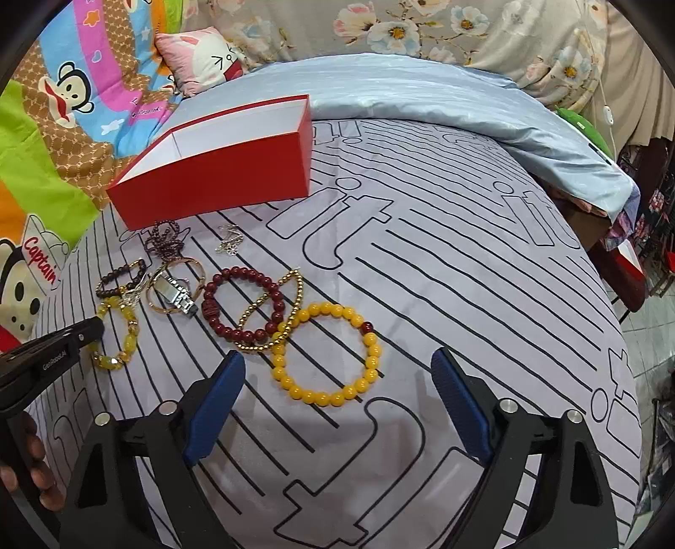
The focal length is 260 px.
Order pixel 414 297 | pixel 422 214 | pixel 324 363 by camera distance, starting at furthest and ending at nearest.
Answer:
pixel 422 214
pixel 414 297
pixel 324 363

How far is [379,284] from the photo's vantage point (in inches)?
6.78

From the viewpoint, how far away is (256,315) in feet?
0.543

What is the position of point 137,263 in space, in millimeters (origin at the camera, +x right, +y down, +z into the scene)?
(-197, -21, 201)

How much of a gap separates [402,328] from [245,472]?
12.3 centimetres

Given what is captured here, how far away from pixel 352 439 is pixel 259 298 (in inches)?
4.19

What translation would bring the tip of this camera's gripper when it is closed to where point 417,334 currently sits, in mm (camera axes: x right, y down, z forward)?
(46, -7, 20)

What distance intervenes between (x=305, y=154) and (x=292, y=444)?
223mm

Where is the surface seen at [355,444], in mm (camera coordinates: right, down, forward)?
(8, 80, 114)

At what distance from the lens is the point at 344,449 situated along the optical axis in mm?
113

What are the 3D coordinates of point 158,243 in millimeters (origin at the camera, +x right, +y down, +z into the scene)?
(-176, -41, 210)

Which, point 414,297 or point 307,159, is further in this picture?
point 307,159

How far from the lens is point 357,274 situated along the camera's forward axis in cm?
17.9

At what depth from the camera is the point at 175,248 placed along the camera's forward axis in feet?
0.667

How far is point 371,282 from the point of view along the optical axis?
174 mm

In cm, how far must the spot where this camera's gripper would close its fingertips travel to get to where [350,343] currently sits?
2.1

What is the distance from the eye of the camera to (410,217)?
210 mm

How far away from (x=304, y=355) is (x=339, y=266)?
6.9 centimetres

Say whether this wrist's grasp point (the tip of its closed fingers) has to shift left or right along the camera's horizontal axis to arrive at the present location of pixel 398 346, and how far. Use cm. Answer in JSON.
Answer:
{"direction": "right", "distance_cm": 3.3}

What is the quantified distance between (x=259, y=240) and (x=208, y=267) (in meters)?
0.048

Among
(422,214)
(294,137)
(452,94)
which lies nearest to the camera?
(294,137)

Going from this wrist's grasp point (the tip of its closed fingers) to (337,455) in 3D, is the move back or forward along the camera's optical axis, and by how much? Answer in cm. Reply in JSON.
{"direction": "back", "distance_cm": 1.8}

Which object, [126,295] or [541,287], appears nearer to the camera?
[541,287]

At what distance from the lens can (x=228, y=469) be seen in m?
0.105

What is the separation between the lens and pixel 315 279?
0.587ft

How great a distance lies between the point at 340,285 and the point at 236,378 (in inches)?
3.72

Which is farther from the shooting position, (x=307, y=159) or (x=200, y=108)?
(x=200, y=108)
